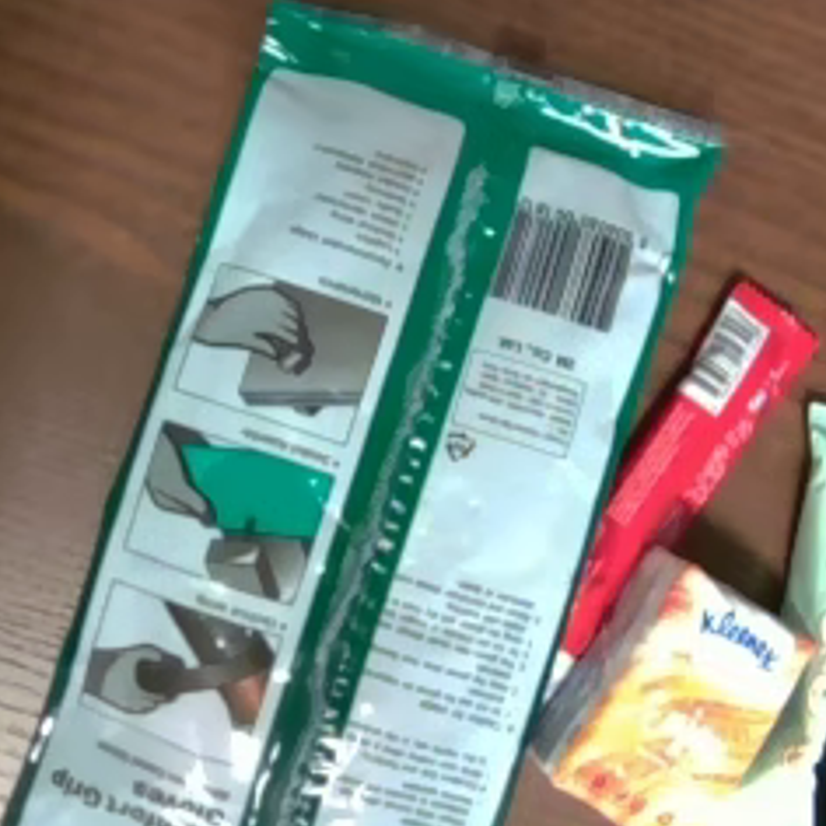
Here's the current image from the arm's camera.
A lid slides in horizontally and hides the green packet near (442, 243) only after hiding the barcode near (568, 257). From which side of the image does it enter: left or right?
Right

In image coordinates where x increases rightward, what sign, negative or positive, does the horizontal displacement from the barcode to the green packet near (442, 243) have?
Negative

